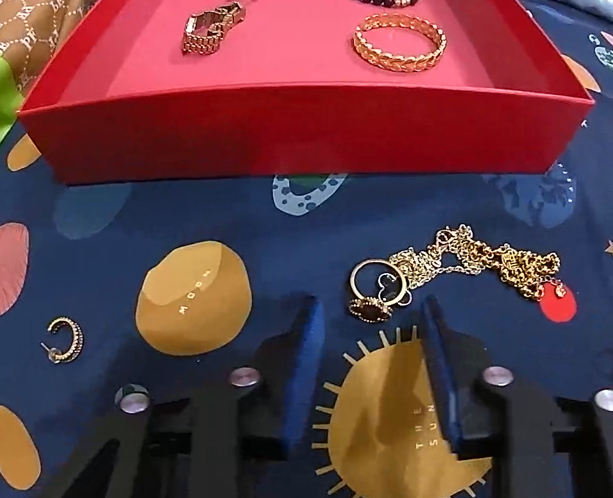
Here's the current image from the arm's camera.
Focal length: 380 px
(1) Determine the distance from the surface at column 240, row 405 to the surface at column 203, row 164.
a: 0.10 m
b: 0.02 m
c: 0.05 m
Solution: a
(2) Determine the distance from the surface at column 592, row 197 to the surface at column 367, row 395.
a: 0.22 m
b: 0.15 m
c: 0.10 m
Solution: b
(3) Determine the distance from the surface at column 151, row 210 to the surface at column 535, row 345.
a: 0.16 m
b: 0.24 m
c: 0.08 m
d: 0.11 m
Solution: a
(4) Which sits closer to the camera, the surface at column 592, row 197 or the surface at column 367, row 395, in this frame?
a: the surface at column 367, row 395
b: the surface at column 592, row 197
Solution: a
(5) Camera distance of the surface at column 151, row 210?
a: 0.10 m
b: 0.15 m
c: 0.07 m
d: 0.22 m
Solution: b
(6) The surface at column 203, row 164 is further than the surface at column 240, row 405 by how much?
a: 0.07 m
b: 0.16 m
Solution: a
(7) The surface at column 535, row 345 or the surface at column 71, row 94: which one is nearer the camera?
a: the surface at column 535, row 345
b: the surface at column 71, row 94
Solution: a
